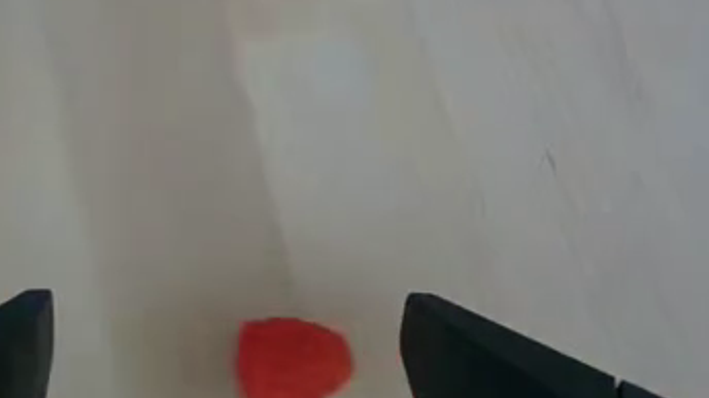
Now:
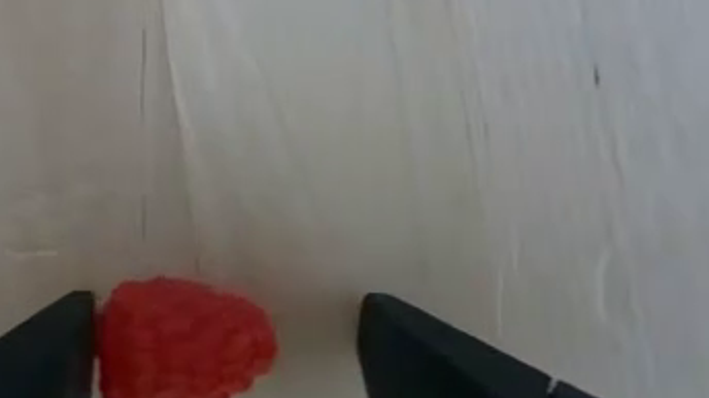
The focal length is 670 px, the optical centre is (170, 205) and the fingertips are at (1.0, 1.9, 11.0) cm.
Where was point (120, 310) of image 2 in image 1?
[252, 335]
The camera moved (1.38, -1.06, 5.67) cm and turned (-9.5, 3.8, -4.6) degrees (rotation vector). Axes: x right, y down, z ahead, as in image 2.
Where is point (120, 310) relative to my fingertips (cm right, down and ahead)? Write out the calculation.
Match in image 1: (252, 335)
Lens distortion: small
Without the rotation = (252, 335) rotated by (9.5, -3.8, 4.6) degrees = (200, 226)
Parallax in y = 226 - 310 = -84 px
Pixels from centre = 226 - 205 = 21 px
Depth = (focal length × move down - pixels from centre × move ahead) / parallax = (670 × (-1.06) - 21 × 5.67) / (-84) = (-710.2 - 119.07) / (-84) = -829.27 / (-84) = 9.9 cm
Right of the camera = (x - centre x) × depth / focal length = (120 - 170) × 9.9 / 670 = -0.7 cm
Down from the camera = (y - centre y) × depth / focal length = (310 - 205) × 9.9 / 670 = 1.6 cm
From the fingertips = (right, down, depth) - fingertips = (-0.7, 1.6, 9.9) - (1.0, 1.9, 11.0) = (-1.7, -0.3, -1.1) cm
Between the fingers? yes
